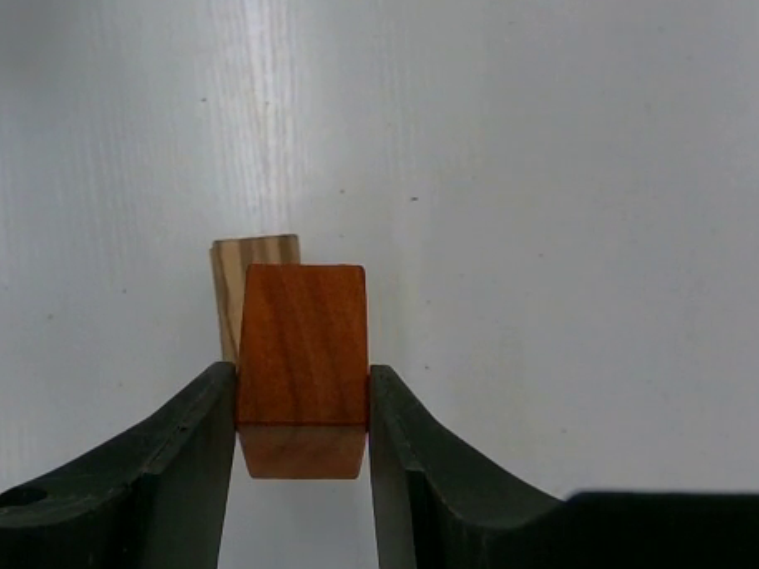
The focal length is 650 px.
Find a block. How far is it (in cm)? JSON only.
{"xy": [303, 354], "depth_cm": 14.9}
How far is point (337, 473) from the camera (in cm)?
16.7
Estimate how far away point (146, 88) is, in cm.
30.9
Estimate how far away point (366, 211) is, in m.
0.315
